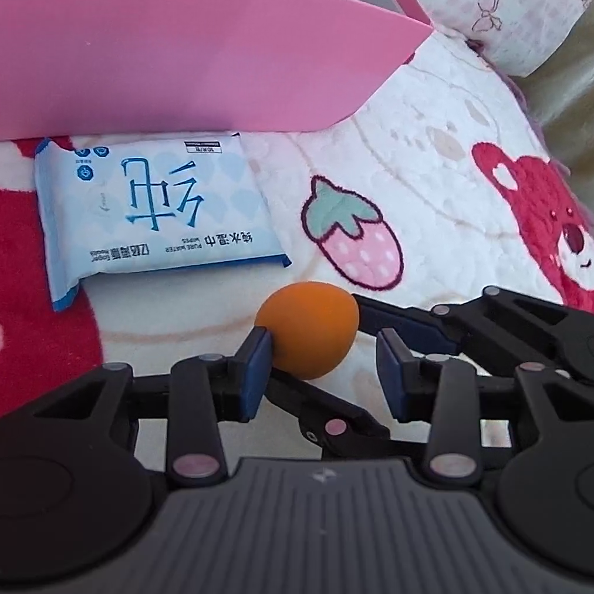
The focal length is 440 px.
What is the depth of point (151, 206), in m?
0.193
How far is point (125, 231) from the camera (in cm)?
17.8
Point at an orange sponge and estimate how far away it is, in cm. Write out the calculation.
Pixel: (312, 320)
Opposite edges: (292, 283), (331, 370)
Apparent size = sqrt((331 - 292)^2 + (370 - 283)^2) = 95 px
Real size: about 3.7 cm
Distance from the camera = focal length * real size / apparent size = 440 * 3.7 / 95 = 17.1 cm
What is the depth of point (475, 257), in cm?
32.4
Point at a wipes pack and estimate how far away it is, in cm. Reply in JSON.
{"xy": [152, 203], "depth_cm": 19.5}
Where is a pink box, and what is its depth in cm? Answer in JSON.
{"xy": [6, 34], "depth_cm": 12.6}
